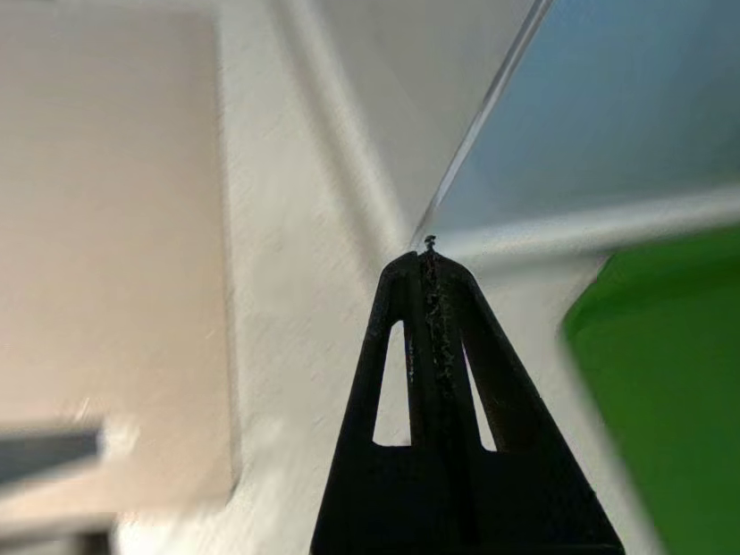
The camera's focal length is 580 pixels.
What's the z-distance of the surface at (629, 239) from the camera?
A) 8.5 cm
B) 18.3 cm
C) 39.4 cm
D) 84.6 cm
C)

how far is the surface at (99, 132) from the surface at (629, 239) in real life
A) 76.2 cm
B) 17.7 cm
C) 157.8 cm
D) 36.7 cm
D)

Tell me how far into the scene the surface at (672, 65) sits, measured from the camera.
A) 7.6 cm
B) 11.6 cm
C) 26.5 cm
D) 17.5 cm
C)

